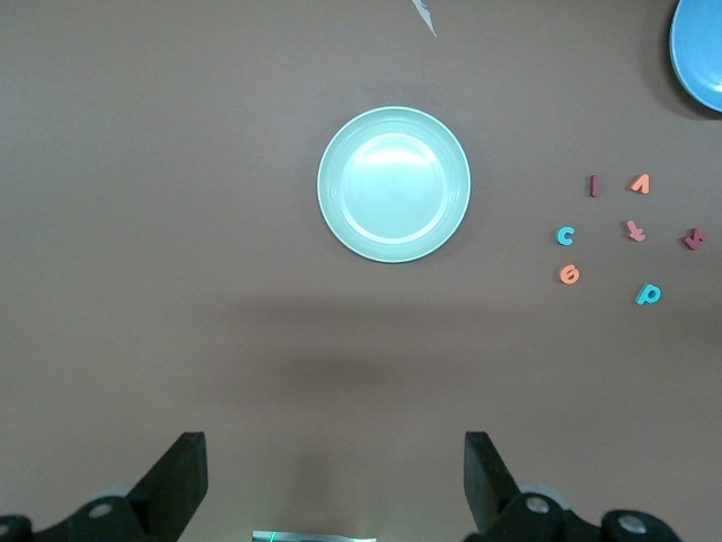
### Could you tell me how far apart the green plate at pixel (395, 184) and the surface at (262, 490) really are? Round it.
about 50 cm

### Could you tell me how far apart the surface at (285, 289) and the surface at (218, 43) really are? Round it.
about 33 cm

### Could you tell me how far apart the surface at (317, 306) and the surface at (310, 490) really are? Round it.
about 29 cm

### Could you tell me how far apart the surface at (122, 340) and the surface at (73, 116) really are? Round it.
about 31 cm

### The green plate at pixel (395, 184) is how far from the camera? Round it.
about 58 cm

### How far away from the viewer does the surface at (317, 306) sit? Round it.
about 62 cm

